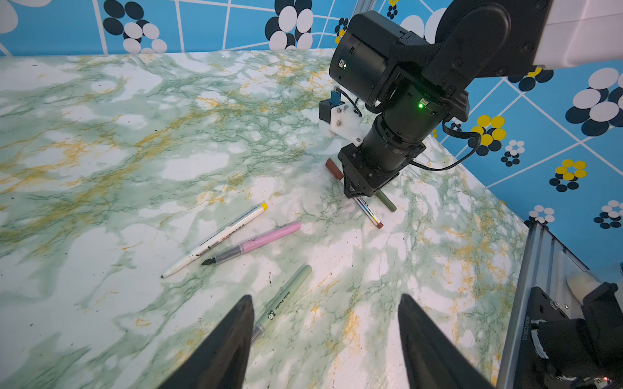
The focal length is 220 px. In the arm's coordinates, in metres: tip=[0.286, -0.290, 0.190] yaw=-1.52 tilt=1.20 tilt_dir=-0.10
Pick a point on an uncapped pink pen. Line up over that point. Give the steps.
Uncapped pink pen: at (266, 237)
Where the gripper would land: (260, 347)
Gap right in the image ≈ -0.013 m (measured in the arm's xy plane; from this camera angle, the point appears right of the landing spot)
Gap up in the image ≈ 0.105 m
Image right, in the arm's axes = (cos(yaw), sin(yaw)) = (cos(-1.52), sin(-1.52)) = (0.051, -0.999)
Image up, in the arm's axes = (-sin(yaw), cos(yaw)) = (0.999, 0.051)
Move = gap right × image right + gap up × image up = -0.013 × (0.051, -0.999) + 0.105 × (0.999, 0.051) = (0.104, 0.018) m
New position = tip + move = (0.286, -0.290) + (0.104, 0.018) = (0.390, -0.272) m
Length of the move = √(0.104² + 0.018²) = 0.106 m
Lined up before the move (within 0.02 m)? 0.106 ≥ 0.02, so no
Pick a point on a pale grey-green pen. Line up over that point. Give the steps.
Pale grey-green pen: at (286, 295)
Where the gripper would land: (260, 347)
Gap right in the image ≈ 0.019 m
Gap up in the image ≈ 0.045 m
Image right, in the arm's axes = (cos(yaw), sin(yaw)) = (cos(-1.52), sin(-1.52)) = (0.051, -0.999)
Image up, in the arm's axes = (-sin(yaw), cos(yaw)) = (0.999, 0.051)
Move = gap right × image right + gap up × image up = 0.019 × (0.051, -0.999) + 0.045 × (0.999, 0.051) = (0.046, -0.017) m
New position = tip + move = (0.286, -0.290) + (0.046, -0.017) = (0.332, -0.307) m
Length of the move = √(0.046² + (-0.017)²) = 0.049 m
Lined up before the move (within 0.02 m)? 0.049 ≥ 0.02, so no
